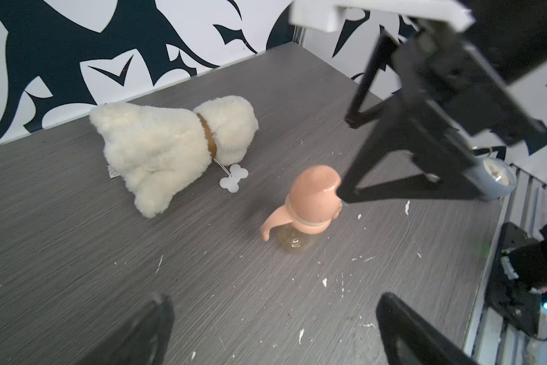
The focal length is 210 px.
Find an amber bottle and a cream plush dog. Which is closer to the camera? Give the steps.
Amber bottle: pixel (295, 243), depth ≈ 34.2 cm
Cream plush dog: pixel (170, 146), depth ≈ 29.5 cm
Comparison: 29.5 < 34.2
Closer: cream plush dog
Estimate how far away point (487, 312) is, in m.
0.337
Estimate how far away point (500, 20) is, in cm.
9.8
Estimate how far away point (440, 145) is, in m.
0.097
